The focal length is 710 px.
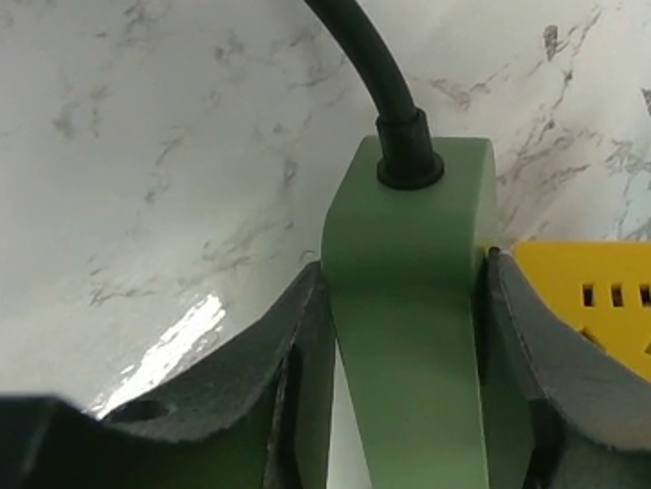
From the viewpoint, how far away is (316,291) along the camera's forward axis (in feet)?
0.412

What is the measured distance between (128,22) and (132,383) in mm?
84

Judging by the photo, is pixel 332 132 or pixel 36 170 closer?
pixel 36 170

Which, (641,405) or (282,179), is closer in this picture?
(641,405)

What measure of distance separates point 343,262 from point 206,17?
0.057 metres

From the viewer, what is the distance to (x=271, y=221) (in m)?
0.174

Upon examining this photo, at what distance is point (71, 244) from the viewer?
15.1cm

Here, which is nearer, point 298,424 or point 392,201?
point 298,424

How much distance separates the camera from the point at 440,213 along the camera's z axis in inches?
5.15

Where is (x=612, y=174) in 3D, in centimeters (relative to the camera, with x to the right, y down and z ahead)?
(10.2, -2.5, 24.1)

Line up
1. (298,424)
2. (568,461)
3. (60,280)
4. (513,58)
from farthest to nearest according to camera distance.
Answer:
(513,58)
(60,280)
(298,424)
(568,461)

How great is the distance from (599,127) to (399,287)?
13.1 cm

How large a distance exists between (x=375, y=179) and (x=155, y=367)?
0.073 meters

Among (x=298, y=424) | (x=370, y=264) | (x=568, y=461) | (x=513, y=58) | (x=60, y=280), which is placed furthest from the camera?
(x=513, y=58)

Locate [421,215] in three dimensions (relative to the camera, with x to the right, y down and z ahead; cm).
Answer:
(1.8, -0.5, 13.1)

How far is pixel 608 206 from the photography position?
249 millimetres

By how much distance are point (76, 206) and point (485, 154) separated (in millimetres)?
84

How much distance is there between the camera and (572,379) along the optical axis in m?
0.084

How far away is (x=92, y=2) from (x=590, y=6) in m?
0.140

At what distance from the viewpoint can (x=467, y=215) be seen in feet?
0.426

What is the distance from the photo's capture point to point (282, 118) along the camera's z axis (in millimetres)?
162

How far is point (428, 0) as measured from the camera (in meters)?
0.168

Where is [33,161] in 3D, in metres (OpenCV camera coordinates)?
(-0.054, -0.016, 0.139)
